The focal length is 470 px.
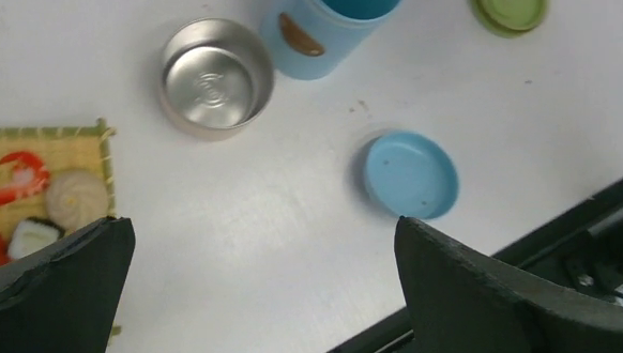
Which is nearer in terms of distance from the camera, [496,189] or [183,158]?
[183,158]

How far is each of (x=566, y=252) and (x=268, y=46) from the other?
1.511ft

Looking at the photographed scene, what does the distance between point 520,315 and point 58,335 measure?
0.297ft

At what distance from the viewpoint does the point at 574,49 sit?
2.218 feet

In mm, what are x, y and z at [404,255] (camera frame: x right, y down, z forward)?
(27, 24, 144)

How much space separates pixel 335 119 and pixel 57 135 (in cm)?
30.5

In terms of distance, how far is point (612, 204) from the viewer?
66.1 cm

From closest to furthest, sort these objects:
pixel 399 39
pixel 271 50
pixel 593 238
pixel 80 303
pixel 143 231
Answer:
pixel 80 303, pixel 143 231, pixel 271 50, pixel 399 39, pixel 593 238

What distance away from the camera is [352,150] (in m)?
0.555

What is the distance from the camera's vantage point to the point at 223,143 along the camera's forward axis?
507 mm

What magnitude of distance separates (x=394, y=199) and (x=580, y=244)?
0.274m

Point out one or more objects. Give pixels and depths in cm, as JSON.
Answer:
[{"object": "blue lid", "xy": [411, 174], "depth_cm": 56.3}]

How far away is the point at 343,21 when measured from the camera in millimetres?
396

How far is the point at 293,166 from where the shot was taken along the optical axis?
53.0cm

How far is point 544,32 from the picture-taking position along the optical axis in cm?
66.3

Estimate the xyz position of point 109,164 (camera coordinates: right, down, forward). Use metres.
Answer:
(-0.204, -0.012, 0.450)

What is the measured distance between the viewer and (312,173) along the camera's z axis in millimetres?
536

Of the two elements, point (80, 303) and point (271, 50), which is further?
point (271, 50)
